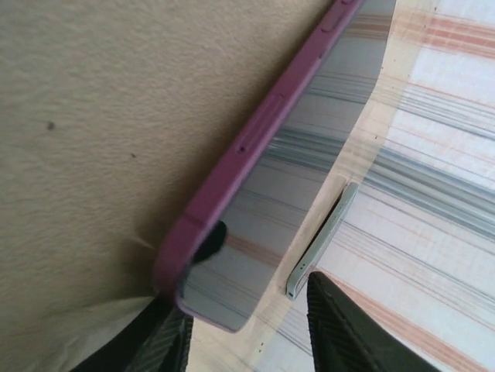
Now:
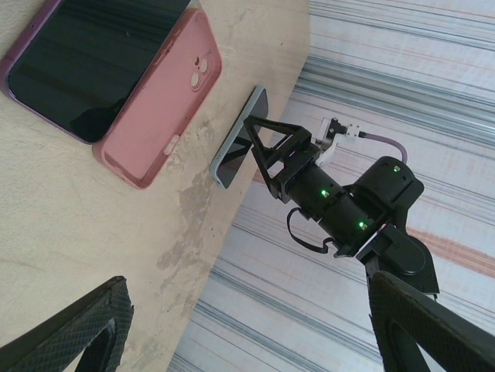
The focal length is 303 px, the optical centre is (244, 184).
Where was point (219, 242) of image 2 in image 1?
[259, 356]
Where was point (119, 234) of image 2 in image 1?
out of view
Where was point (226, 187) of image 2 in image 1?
[294, 298]
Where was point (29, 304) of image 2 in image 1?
out of view
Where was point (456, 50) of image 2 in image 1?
out of view
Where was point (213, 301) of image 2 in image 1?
out of view
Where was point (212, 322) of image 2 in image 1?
out of view
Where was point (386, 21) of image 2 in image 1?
[489, 131]
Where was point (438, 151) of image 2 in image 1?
out of view
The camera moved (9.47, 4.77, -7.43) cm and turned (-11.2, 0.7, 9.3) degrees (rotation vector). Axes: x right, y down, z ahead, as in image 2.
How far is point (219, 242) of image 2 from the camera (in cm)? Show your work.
Match in image 1: (259, 356)
Lens distortion: small
Without the rotation = (259, 356) rotated by (11.2, -0.7, -9.3) degrees = (275, 281)
Disparity in x = 275 - 219 = 56 px
Pixels from centre = 275 - 244 = 31 px
Depth = (focal length * move right - pixels from centre * move ahead) / disparity = (303 * 9.47 - 31 * (-7.43)) / 56 = (2869.41 - (-230.33)) / 56 = 3099.74 / 56 = 55.4 cm
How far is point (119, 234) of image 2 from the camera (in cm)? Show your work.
Match in image 1: out of view, so can't triangulate
Estimated depth ~ 27.2 cm
